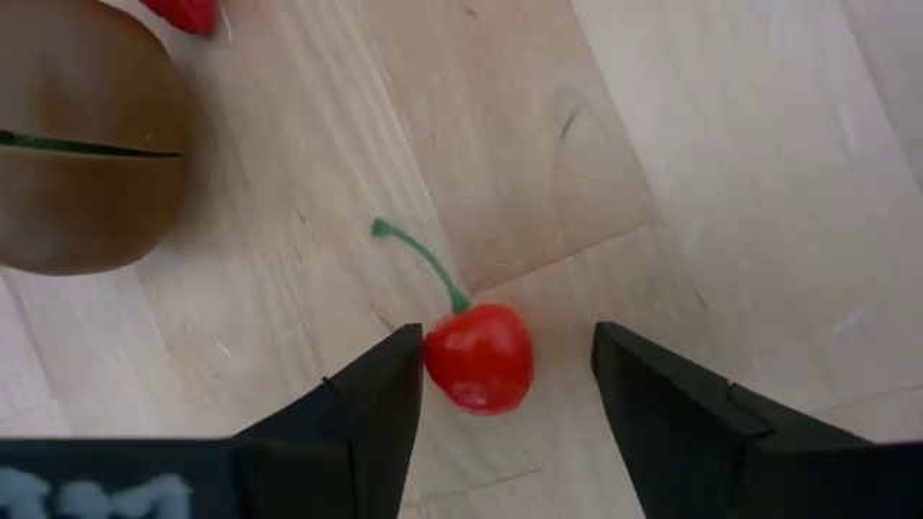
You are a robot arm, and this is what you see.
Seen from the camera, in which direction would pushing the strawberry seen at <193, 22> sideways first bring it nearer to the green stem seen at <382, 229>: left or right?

Right.

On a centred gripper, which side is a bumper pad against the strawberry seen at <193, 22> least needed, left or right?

Right.

